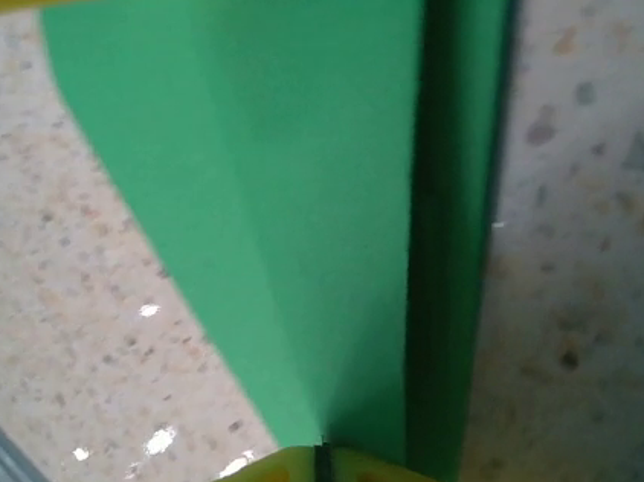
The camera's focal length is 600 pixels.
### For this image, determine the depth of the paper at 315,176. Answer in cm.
Estimated at 8.1 cm.

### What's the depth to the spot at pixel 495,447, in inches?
Estimated at 3.2 in.

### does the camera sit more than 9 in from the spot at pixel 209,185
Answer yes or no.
No

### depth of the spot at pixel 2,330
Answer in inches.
Depth: 8.0 in.

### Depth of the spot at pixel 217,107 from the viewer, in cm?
Roughly 8.9 cm.

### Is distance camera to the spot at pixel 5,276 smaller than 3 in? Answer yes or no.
No

